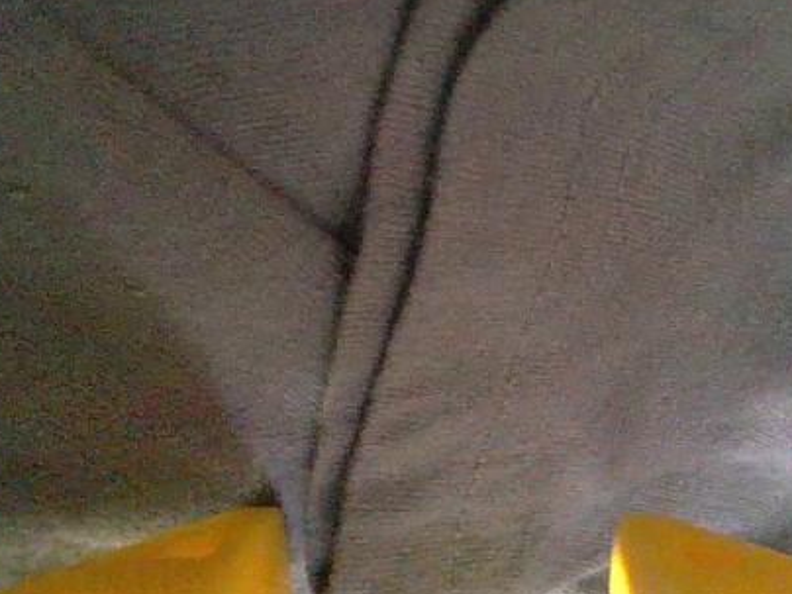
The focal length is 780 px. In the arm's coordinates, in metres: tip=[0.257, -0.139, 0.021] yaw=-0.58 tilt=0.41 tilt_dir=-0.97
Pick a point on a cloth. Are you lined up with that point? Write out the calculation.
Cloth: at (404, 440)
Going straight down, the gripper lands at: (420, 486)
Error right in the picture ≈ -0.002 m
Error up in the picture ≈ 0.009 m
Picture right, in the arm's axes = (cos(yaw), sin(yaw)) = (cos(-0.58), sin(-0.58)) = (0.836, -0.548)
Picture up, in the arm's axes = (-sin(yaw), cos(yaw)) = (0.548, 0.836)
Move = error right · picture right + error up · picture up = -0.002 · (0.836, -0.548) + 0.009 · (0.548, 0.836) = (0.003, 0.009) m
New position = tip + move = (0.257, -0.139) + (0.003, 0.009) = (0.260, -0.130) m
Distance to move = √(0.003² + 0.009²) = 0.009 m
Lined up (within 0.02 m)? 0.009 < 0.02, so yes
